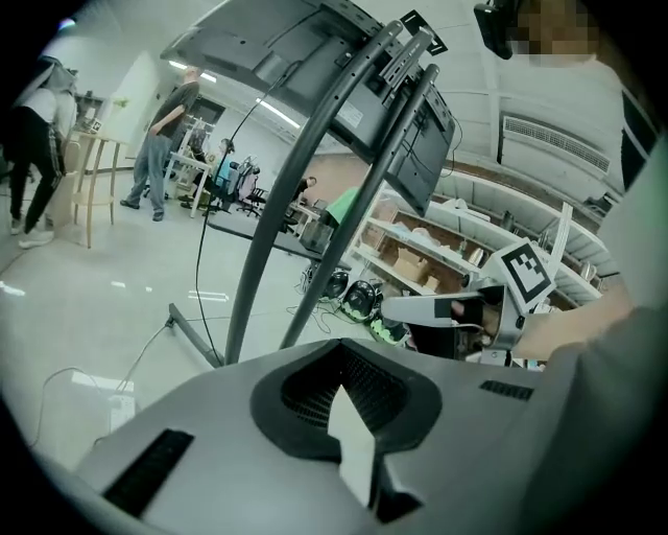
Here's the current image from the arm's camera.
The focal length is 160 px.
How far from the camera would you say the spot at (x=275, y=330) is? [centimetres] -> about 91 cm
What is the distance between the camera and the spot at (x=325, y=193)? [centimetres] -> about 360 cm
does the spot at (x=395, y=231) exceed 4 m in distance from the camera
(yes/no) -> no
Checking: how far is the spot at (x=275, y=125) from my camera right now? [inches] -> about 133 in
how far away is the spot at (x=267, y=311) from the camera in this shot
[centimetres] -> about 103 cm
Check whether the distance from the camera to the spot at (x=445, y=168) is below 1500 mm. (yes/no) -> no
